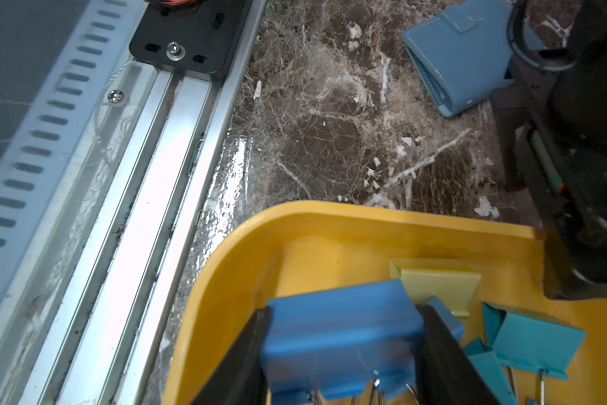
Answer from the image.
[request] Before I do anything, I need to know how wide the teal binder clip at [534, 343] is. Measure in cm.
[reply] 3.4 cm.
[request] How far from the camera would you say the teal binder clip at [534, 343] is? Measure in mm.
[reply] 163 mm.
